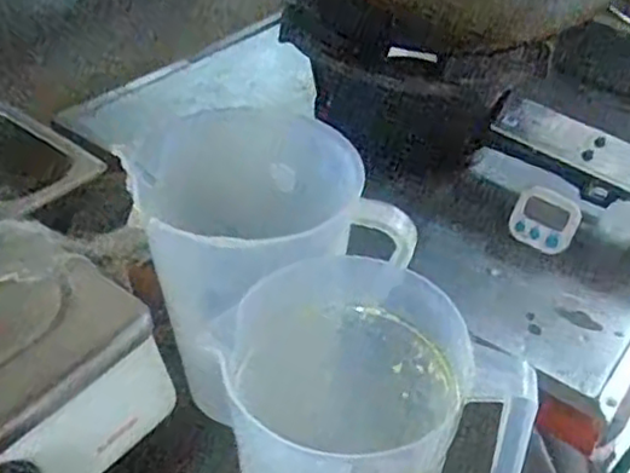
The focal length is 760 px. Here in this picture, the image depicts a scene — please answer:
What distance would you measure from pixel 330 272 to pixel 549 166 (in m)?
0.46

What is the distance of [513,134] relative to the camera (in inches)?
32.74

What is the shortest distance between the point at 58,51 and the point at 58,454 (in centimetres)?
77.7

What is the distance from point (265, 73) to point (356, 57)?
21.2 cm

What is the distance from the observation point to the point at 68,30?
1120 mm

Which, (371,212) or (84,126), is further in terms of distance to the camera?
(84,126)

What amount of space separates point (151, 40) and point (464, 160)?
1.725 feet

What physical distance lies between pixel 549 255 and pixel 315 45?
32.6 cm

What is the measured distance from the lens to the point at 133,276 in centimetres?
62.5

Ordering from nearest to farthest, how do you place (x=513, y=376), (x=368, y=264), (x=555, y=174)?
(x=513, y=376) → (x=368, y=264) → (x=555, y=174)

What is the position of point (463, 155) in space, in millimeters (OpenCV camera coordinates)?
(171, -93, 860)

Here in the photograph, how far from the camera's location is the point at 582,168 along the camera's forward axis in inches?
31.69

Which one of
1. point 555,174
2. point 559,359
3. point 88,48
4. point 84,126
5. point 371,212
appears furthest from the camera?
point 88,48

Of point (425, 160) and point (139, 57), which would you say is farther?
point (139, 57)

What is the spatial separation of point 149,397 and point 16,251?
14.2cm

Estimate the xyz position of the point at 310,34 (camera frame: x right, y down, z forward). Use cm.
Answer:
(-0.4, -20.5, 78.2)

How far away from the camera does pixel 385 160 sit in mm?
876

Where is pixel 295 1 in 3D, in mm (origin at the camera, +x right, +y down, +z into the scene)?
(-18, -226, 745)

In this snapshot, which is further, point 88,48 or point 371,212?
point 88,48

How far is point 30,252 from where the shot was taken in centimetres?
57.0

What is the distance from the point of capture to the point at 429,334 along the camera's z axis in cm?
44.8

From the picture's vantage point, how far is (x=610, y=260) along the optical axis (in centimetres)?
81.2

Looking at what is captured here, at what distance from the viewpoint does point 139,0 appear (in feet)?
3.58
